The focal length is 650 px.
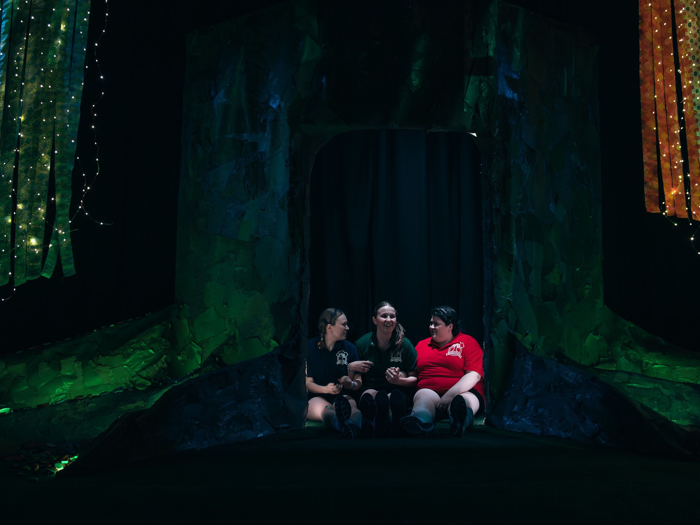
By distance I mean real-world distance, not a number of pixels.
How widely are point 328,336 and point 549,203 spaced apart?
1723 millimetres

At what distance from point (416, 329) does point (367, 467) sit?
2.72 m

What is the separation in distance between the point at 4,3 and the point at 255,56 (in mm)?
1579

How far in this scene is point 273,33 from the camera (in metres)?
4.23

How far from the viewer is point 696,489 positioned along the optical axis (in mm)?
2397

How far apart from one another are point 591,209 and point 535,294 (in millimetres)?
807

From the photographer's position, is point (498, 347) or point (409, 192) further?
point (409, 192)

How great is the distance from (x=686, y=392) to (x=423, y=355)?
1.60 meters

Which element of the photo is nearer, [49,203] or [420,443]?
[420,443]

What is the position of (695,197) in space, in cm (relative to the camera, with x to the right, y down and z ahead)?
(227, -43, 418)

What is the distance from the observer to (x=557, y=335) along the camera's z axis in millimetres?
4210

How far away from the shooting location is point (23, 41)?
13.5 feet

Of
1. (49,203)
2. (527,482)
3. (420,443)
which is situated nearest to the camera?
(527,482)

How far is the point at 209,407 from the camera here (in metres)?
3.52

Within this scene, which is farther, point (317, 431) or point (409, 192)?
point (409, 192)

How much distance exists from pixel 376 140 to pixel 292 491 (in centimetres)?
384

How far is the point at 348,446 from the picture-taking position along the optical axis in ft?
11.3

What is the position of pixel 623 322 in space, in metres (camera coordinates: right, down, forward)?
(1.92, 0.42, 4.51)

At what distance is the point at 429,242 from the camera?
18.6 feet

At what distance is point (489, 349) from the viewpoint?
4.12m

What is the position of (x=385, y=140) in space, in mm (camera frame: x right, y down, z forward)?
(315, -1075, 5684)

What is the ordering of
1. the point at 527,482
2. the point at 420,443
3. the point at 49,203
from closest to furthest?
the point at 527,482 < the point at 420,443 < the point at 49,203

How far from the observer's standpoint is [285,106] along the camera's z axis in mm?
4167
